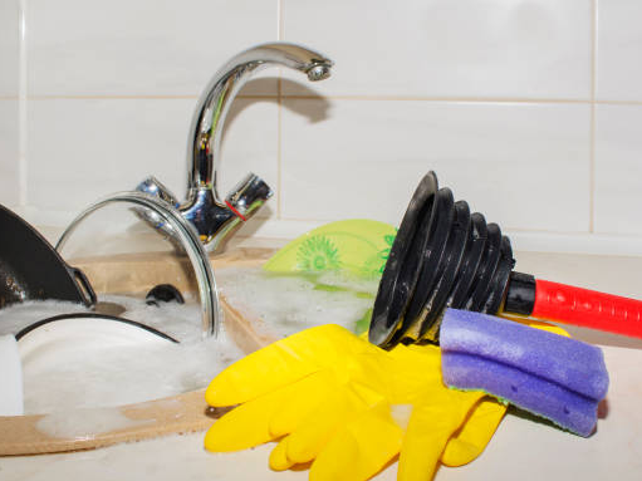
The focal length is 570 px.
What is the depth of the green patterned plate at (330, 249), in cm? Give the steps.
Edge pixels: (269, 259), (384, 267)
Actual size ≈ 15.5 cm
Apparent size = √((384 - 269)² + (267 - 259)²) = 115 px
Distance from the camera = focal length · actual size / apparent size = 570 · 15.5 / 115 = 76.8 cm
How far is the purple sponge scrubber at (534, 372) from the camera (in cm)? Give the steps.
Edge pixels: (438, 338), (605, 396)
Actual size ≈ 11.3 cm
Apparent size = √((605 - 438)² + (396 - 338)²) = 177 px
Distance from the camera = focal length · actual size / apparent size = 570 · 11.3 / 177 = 36.4 cm
